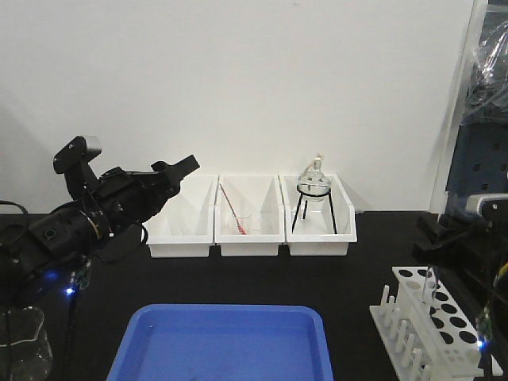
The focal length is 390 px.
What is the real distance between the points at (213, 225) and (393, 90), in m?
0.551
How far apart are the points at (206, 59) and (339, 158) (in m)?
0.415
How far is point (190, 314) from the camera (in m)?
0.704
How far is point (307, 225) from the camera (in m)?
1.008
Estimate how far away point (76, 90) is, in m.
0.948
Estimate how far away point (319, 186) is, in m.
0.937
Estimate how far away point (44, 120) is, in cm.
97.0
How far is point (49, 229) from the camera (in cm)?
38.0
